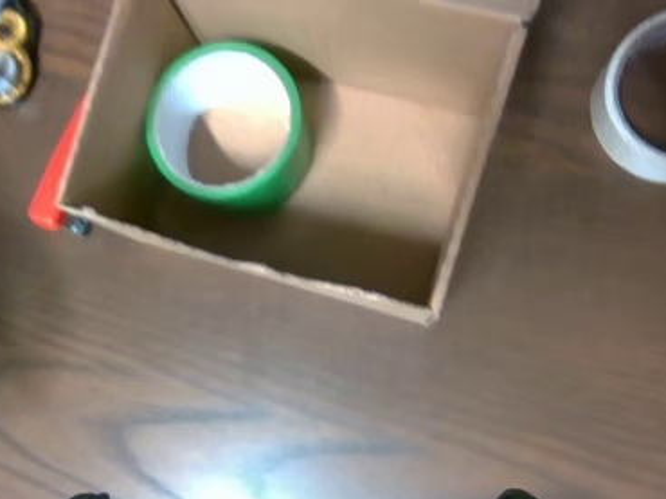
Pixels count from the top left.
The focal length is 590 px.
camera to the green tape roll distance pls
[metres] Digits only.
0.346
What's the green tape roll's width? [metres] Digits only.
0.089
